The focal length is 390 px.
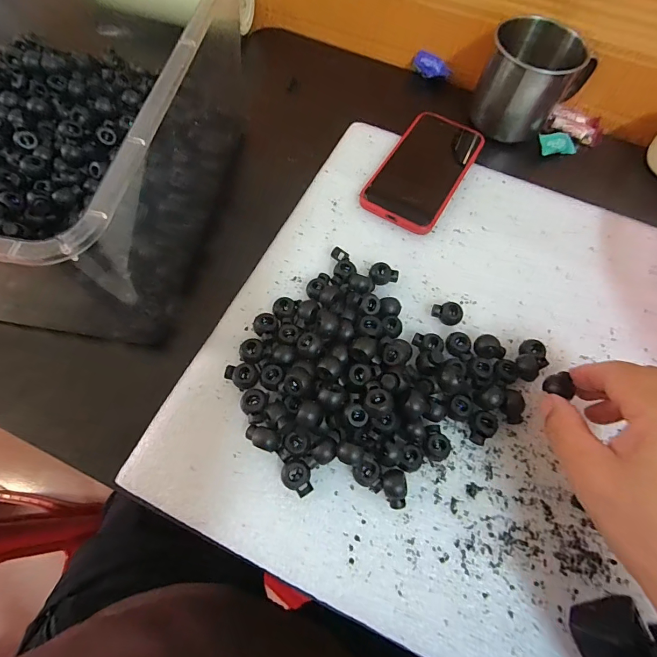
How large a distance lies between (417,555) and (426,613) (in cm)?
2.9

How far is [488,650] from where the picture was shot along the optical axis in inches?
8.53

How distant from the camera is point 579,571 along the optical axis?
0.23 metres

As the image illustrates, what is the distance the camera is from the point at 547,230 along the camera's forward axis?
0.35m

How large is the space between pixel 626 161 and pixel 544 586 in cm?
42.4

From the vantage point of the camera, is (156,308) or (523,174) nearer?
(156,308)

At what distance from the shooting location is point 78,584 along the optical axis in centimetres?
36.9

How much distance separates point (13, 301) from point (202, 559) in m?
0.29

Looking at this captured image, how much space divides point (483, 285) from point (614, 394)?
5.38 inches

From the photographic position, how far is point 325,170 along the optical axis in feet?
1.20

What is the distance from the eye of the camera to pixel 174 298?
1.019 ft

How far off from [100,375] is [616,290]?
1.352 ft

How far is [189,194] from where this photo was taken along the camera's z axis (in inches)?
12.75

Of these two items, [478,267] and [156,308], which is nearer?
[156,308]

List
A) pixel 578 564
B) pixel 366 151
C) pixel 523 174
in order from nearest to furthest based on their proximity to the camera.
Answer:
pixel 578 564, pixel 366 151, pixel 523 174

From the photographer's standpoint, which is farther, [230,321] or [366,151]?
[366,151]

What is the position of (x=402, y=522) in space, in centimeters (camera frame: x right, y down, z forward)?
(4.6, 11.9, 24.2)

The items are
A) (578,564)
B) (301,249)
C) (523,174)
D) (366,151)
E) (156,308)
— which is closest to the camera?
(578,564)

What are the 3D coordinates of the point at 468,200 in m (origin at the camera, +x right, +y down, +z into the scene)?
(0.127, -0.116, 0.358)

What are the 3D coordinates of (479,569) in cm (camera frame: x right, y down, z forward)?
(8.9, 14.2, 23.3)

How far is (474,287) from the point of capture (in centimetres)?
31.8

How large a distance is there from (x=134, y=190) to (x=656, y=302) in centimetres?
44.1

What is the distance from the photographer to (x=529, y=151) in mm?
417
